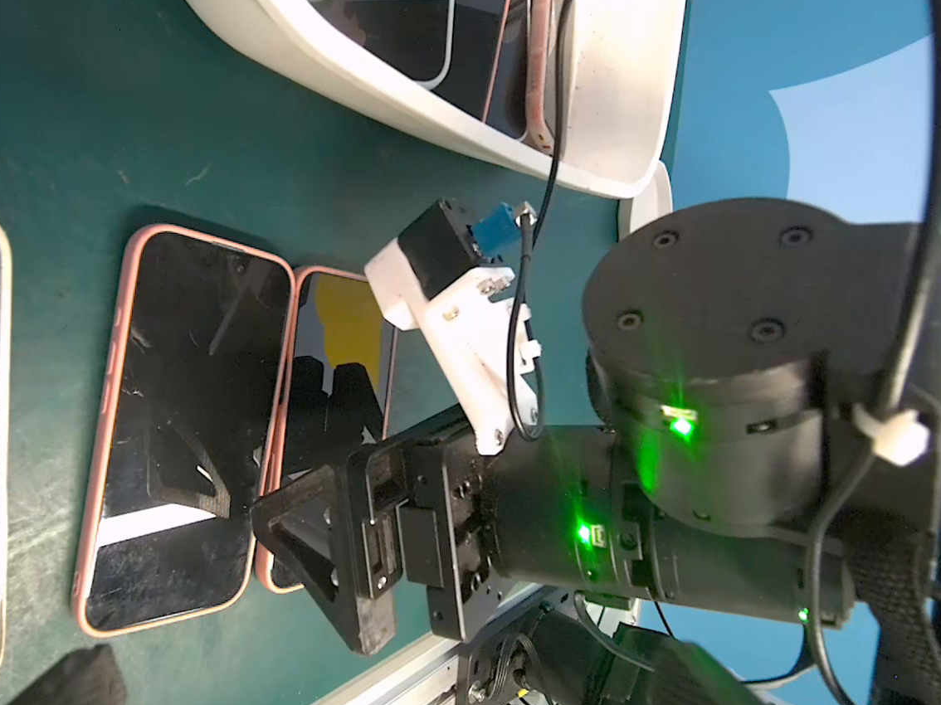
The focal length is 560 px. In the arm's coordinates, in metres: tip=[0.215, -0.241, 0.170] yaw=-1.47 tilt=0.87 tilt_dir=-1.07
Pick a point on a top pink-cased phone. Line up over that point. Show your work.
Top pink-cased phone: at (163, 228)
Where the gripper would land: (68, 428)
Error right in the picture ≈ 0.036 m
Error up in the picture ≈ 0.066 m
Picture right, in the arm's axes = (cos(yaw), sin(yaw)) = (cos(-1.47), sin(-1.47)) = (0.101, -0.995)
Picture up, in the arm's axes = (-sin(yaw), cos(yaw)) = (0.995, 0.101)
Move = error right · picture right + error up · picture up = 0.036 · (0.101, -0.995) + 0.066 · (0.995, 0.101) = (0.069, -0.029) m
Target = tip + move = (0.215, -0.241) + (0.069, -0.029) = (0.284, -0.270) m
Distance to move = √(0.069² + (-0.029)²) = 0.075 m
Lined up to begin with (within 0.02 m)? 0.075 ≥ 0.02, so no
